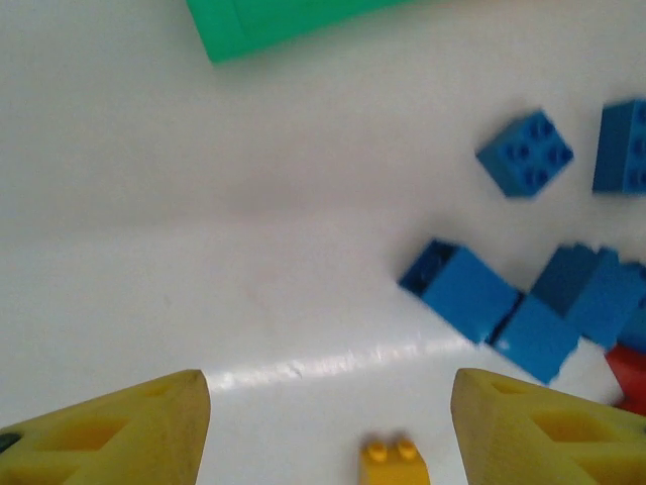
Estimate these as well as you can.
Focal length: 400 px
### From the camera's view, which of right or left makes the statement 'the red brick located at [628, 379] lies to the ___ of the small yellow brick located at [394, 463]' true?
Right

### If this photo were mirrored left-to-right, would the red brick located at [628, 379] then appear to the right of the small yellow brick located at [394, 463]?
No

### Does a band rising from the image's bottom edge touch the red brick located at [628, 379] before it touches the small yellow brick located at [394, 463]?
No

